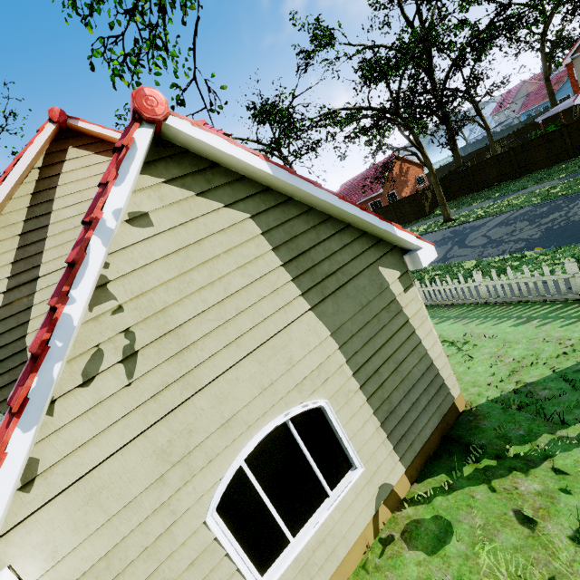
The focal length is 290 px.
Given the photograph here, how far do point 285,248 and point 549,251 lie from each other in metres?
11.3

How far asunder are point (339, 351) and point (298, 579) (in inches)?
116

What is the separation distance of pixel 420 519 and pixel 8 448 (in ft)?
17.0

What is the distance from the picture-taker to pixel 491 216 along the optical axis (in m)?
17.7

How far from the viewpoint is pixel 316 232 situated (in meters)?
4.33

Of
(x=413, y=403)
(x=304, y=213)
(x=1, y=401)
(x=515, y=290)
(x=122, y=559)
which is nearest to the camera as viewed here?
(x=122, y=559)

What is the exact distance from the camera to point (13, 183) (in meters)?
6.23

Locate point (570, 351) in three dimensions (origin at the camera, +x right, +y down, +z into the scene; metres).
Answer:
(5.69, 1.24, 5.88)

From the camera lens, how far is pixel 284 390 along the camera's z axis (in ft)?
12.6

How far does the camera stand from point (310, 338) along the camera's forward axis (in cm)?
410

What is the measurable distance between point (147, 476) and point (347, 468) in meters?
2.78

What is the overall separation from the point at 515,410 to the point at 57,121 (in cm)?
1130

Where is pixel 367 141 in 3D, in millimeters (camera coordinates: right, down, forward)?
(10136, -19384, 37938)

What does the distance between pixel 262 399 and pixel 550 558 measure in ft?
12.3

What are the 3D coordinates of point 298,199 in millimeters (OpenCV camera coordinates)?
(124, -1302, 4188)

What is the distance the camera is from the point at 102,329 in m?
2.90

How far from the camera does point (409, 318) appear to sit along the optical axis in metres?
5.17

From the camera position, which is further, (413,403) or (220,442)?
(413,403)

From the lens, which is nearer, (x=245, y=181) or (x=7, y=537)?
(x=7, y=537)

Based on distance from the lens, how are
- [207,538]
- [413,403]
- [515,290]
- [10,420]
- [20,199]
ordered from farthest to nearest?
[515,290]
[20,199]
[413,403]
[207,538]
[10,420]

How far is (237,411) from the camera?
351 centimetres

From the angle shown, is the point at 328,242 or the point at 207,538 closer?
the point at 207,538

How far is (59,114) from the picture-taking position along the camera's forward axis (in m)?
6.69
